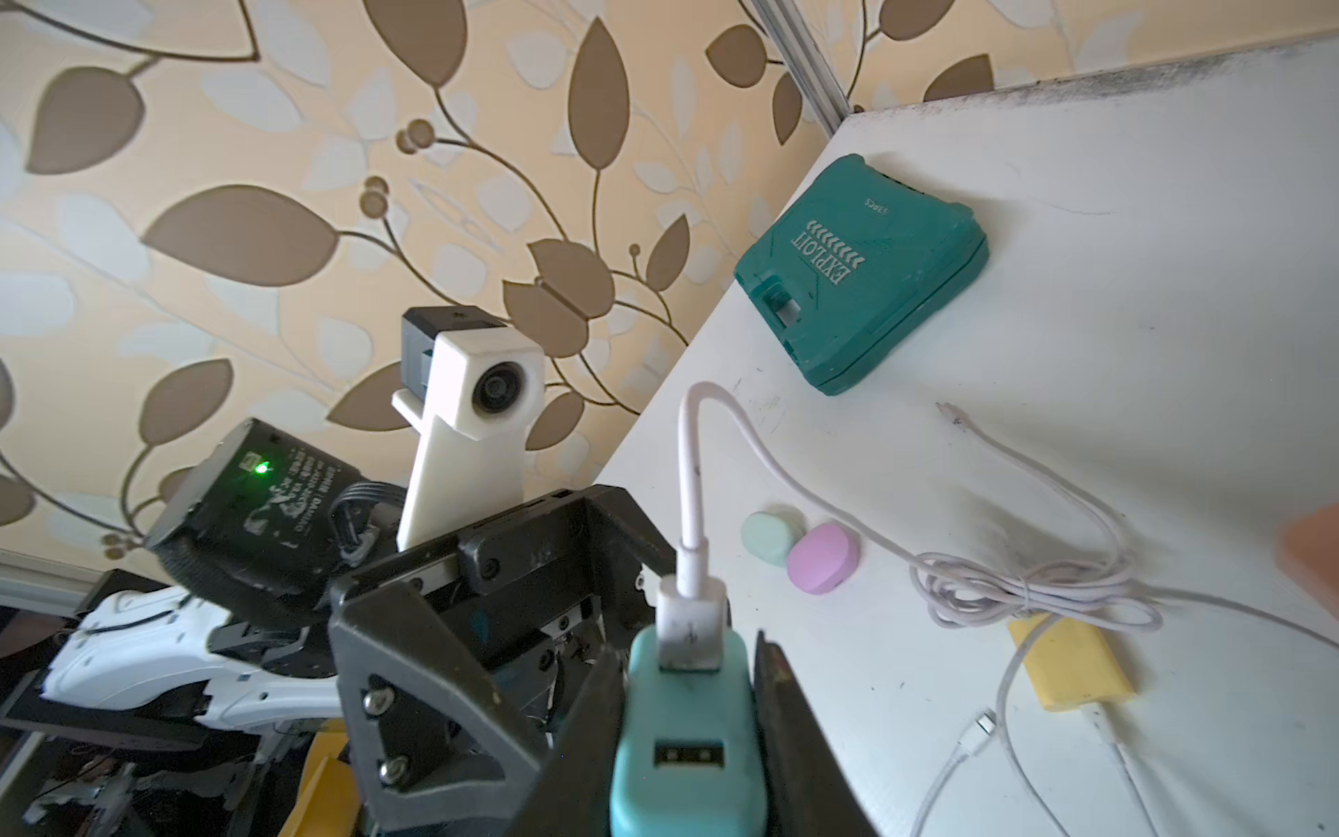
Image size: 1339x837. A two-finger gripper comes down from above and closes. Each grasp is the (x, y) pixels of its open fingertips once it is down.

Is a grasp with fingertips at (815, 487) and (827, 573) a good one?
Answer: No

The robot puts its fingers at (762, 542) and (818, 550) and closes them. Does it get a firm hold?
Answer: No

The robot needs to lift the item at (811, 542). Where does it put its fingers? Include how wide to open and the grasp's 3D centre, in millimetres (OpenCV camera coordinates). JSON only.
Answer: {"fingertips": [[789, 508], [809, 610]], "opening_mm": 86, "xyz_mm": [102, 118, 407]}

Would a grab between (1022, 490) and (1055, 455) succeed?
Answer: Yes

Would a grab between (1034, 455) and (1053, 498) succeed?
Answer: No

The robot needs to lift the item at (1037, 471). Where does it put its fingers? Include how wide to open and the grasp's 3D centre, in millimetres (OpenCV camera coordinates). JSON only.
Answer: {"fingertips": [[1025, 493], [1061, 459]], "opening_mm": 30, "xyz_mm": [242, 41, 314]}

